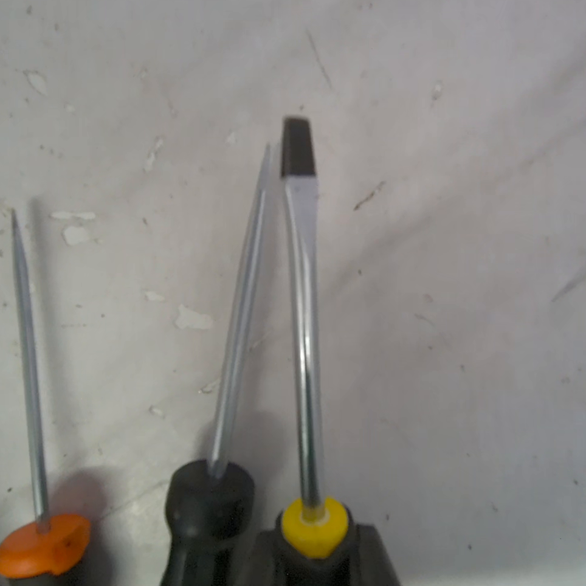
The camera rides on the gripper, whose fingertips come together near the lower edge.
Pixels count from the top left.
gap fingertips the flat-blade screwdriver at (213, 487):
0.03 m
